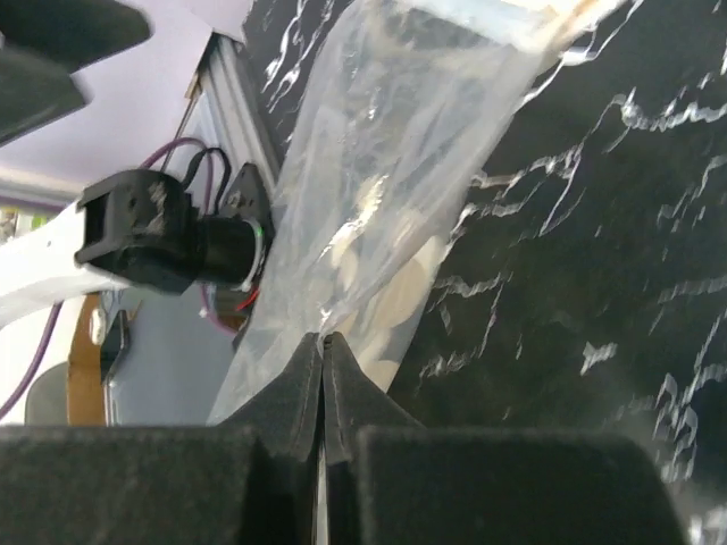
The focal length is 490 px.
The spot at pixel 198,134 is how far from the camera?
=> 61.0 centimeters
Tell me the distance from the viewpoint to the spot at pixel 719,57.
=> 19.4 centimeters
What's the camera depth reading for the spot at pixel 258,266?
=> 41.7 centimeters
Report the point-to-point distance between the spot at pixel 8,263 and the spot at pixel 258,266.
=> 19.4 centimeters
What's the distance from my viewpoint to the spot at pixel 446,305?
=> 27.8 centimeters
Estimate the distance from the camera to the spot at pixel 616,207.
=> 21.6 centimeters
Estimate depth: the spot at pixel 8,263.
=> 36.2 centimeters
